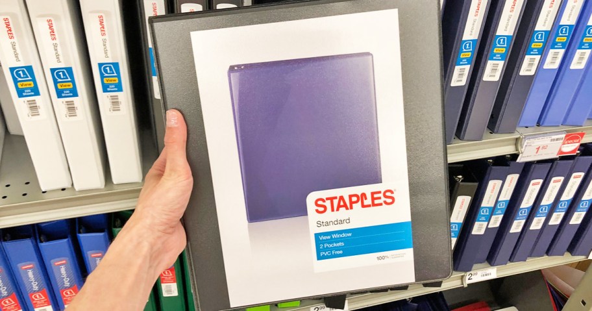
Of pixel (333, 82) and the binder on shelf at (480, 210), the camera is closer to pixel (333, 82).
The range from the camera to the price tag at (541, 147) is 1178 millimetres.
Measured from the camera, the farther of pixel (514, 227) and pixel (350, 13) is pixel (514, 227).
